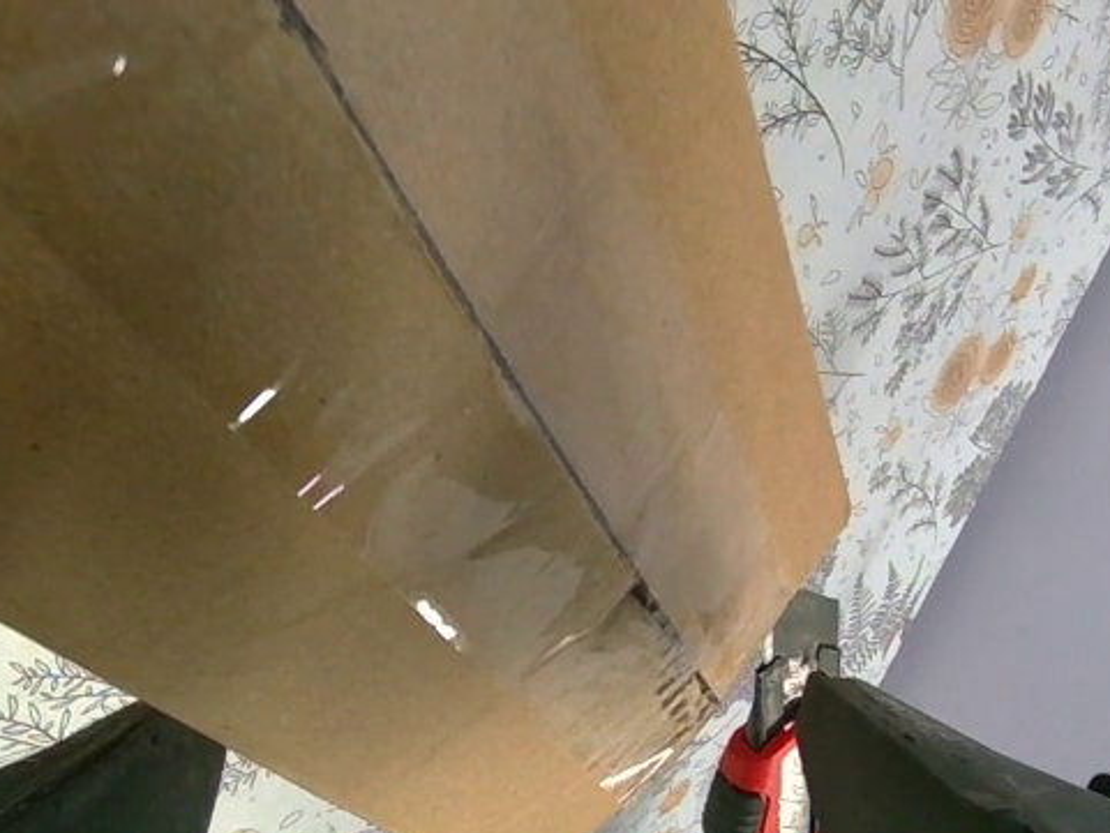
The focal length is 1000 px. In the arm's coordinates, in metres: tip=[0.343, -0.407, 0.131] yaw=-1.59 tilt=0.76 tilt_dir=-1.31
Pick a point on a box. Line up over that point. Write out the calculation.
Box: pixel (238, 317)
Spot straight below the gripper: (172, 402)
Gap right in the image ≈ -0.035 m (as if seen from straight overhead; perspective puts the point's pixel right of the landing spot)
Gap up in the image ≈ 0.073 m
Image right, in the arm's axes = (cos(yaw), sin(yaw)) = (cos(-1.59), sin(-1.59)) = (-0.019, -1.000)
Image up, in the arm's axes = (-sin(yaw), cos(yaw)) = (1.000, -0.019)
Move = gap right × image right + gap up × image up = -0.035 × (-0.019, -1.000) + 0.073 × (1.000, -0.019) = (0.074, 0.034) m
New position = tip + move = (0.343, -0.407) + (0.074, 0.034) = (0.417, -0.373) m
Distance to move = √(0.074² + 0.034²) = 0.081 m
Lined up to begin with (within 0.02 m)? 0.081 ≥ 0.02, so no
